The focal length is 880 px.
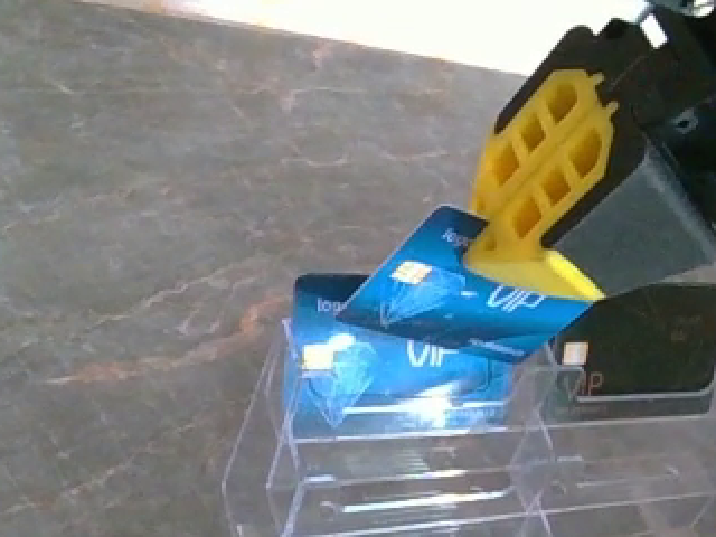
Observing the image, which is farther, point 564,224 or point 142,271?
point 142,271

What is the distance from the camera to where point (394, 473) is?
307 mm

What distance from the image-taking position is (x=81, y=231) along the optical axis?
0.428 meters

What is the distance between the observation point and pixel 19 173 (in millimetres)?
444

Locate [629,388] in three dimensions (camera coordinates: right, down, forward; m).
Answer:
(0.107, 0.047, 0.342)

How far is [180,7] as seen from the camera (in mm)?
616

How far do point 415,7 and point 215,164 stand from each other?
23.8cm

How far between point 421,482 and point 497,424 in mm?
36

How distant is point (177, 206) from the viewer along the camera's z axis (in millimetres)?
464

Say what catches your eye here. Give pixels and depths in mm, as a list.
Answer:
- black card (641, 350): 342 mm
- thin blue card (435, 283): 270 mm

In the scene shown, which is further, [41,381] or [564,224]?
[41,381]

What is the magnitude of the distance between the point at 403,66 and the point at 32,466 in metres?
0.430

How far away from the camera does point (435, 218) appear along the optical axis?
25.0 cm

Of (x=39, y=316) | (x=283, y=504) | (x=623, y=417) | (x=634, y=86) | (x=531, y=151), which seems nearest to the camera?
(x=634, y=86)

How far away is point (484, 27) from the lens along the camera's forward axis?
0.685m

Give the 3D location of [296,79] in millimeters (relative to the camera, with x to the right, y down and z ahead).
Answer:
(-40, -123, 598)

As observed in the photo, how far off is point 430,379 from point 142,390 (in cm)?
13.3

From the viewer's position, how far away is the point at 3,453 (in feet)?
1.071
